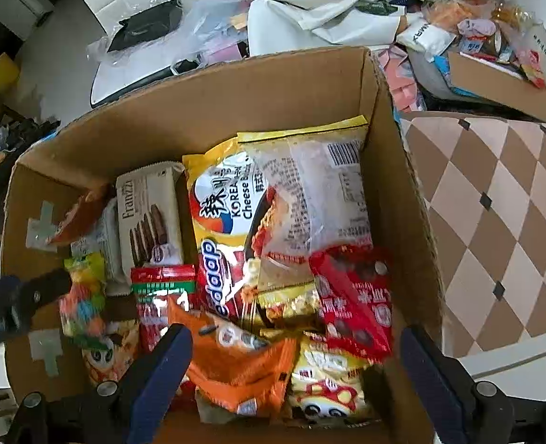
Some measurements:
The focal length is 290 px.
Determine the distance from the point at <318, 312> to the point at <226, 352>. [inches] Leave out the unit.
2.7
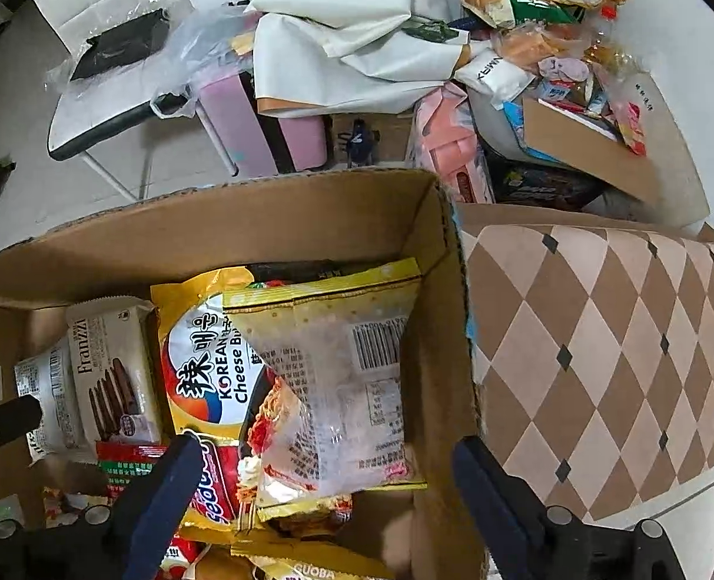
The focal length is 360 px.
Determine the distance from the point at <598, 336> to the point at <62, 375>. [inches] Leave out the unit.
14.7
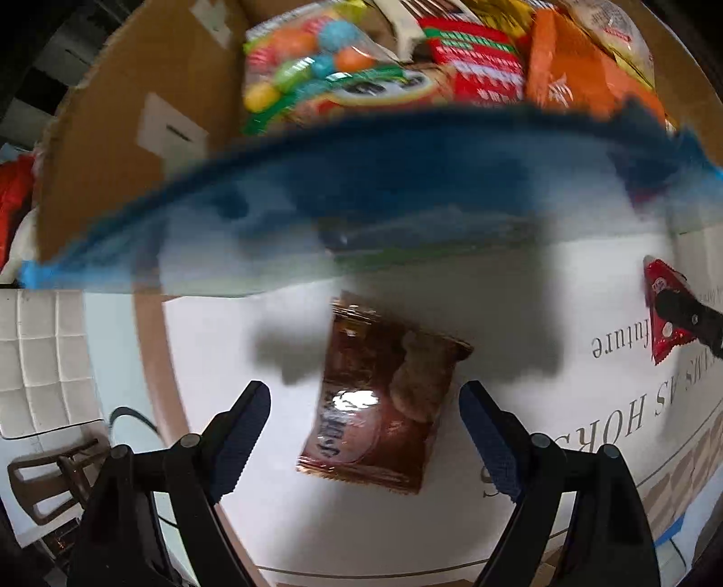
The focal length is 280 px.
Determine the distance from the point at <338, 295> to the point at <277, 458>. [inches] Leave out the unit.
3.4
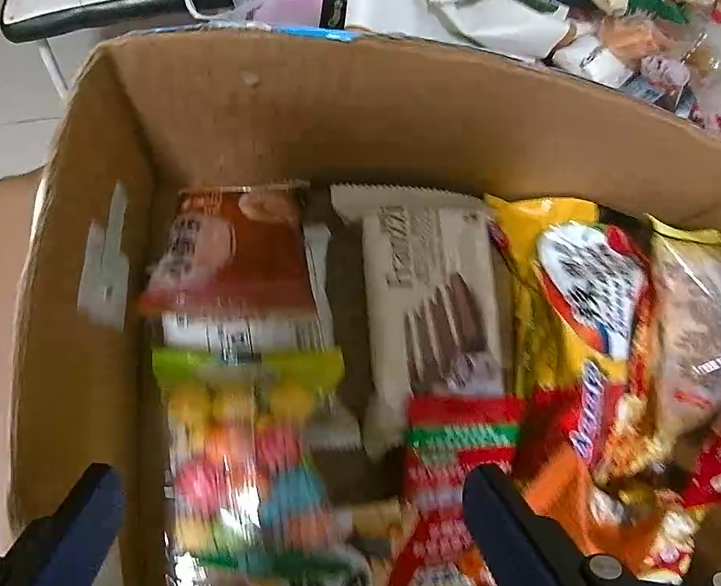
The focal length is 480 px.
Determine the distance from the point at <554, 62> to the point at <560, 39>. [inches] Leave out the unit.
1.9
